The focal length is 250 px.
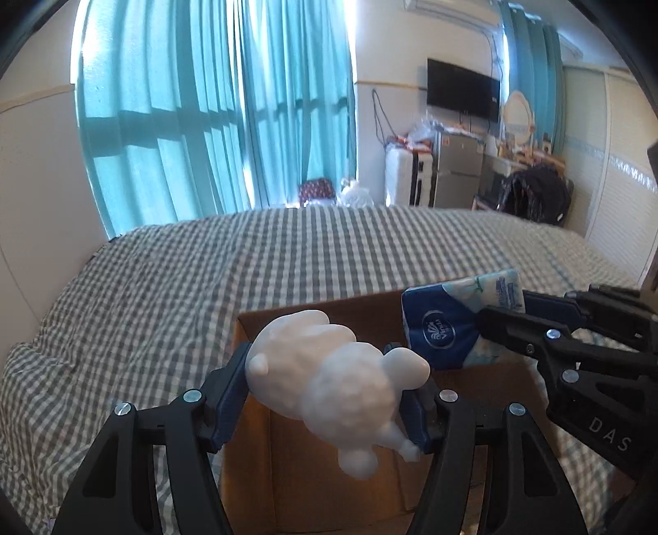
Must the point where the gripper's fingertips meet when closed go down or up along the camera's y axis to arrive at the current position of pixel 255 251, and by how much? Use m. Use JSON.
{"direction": "up", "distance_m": 0.085}

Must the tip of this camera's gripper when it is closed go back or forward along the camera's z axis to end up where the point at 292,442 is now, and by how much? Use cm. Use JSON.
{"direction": "forward", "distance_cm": 7.0}

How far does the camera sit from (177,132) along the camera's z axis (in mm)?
869

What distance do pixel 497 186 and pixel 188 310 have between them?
2.204m

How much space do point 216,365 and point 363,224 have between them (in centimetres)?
33.4

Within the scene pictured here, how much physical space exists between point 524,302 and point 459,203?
1912mm

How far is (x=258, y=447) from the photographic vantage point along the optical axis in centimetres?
16.3

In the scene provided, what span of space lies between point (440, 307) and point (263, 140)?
2.126m

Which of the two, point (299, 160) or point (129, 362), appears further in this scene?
point (299, 160)

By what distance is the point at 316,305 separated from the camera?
0.649ft

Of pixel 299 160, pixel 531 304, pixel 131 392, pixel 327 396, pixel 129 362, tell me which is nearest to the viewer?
pixel 327 396

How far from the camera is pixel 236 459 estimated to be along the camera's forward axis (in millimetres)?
122

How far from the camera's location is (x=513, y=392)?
0.466 feet

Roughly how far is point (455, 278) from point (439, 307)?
26.4 centimetres

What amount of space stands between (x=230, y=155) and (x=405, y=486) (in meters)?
1.864

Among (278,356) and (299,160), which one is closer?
(278,356)

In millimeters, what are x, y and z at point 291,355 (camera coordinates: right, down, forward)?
(-10, 26, 86)

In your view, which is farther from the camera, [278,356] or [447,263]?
[447,263]

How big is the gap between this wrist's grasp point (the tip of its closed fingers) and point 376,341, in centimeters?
11.7

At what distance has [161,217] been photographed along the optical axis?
86.2 centimetres

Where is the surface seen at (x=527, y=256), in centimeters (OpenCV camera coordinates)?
(38.7, -4.8, 35.3)

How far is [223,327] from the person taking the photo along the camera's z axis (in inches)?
11.49

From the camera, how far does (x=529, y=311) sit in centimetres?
10.3

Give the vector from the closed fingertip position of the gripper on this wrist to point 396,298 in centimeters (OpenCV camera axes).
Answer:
(6.3, -2.1, 7.0)

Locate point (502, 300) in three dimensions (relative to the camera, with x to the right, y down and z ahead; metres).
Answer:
(0.092, 0.009, 0.103)

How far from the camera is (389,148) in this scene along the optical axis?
1639 millimetres

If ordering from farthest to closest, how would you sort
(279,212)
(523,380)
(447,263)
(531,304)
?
(279,212)
(447,263)
(523,380)
(531,304)
